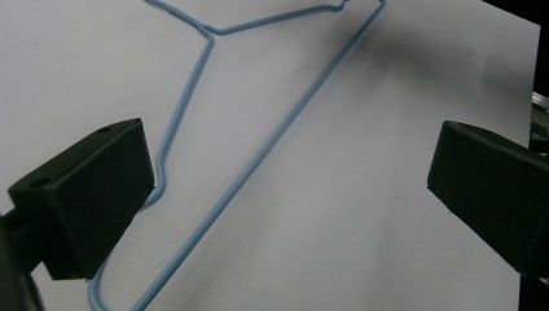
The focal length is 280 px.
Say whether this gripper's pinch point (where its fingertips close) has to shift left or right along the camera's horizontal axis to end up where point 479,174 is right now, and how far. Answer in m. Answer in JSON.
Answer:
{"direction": "right", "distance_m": 0.049}

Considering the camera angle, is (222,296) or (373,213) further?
(373,213)

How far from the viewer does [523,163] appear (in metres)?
0.063

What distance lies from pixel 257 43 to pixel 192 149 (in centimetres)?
12.5

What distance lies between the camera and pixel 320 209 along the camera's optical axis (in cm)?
18.5

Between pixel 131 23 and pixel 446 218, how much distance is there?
0.294 metres

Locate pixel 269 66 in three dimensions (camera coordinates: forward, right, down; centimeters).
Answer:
(24.4, -0.4, -7.7)

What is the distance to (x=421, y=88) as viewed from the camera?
0.268 m

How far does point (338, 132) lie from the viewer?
22.1 centimetres

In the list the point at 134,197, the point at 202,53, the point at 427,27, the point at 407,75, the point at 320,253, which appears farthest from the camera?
the point at 427,27

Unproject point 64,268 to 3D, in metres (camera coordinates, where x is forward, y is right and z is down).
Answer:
(0.061, -0.046, 0.025)

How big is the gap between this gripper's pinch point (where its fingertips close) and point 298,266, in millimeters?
90

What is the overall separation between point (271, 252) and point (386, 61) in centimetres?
22.0

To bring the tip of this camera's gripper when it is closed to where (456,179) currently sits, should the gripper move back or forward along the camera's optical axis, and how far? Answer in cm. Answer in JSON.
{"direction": "back", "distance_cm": 2.7}

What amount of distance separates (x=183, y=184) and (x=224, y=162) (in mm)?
30

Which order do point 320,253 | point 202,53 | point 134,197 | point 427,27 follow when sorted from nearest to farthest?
point 134,197 < point 320,253 < point 202,53 < point 427,27

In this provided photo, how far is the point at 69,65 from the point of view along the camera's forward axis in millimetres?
206

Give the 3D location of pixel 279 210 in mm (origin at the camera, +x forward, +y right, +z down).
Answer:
(179, 3, 35)

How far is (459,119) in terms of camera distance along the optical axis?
0.836ft

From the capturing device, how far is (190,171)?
0.595 ft

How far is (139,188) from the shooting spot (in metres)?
0.082

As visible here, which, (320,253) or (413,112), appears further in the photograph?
(413,112)

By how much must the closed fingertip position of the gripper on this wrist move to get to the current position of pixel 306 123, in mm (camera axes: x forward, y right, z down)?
(112, 20, -20)

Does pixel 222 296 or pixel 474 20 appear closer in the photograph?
pixel 222 296

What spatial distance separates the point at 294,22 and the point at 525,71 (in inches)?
10.38

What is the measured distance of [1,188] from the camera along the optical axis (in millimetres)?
155

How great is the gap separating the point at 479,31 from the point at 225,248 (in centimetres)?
38.8
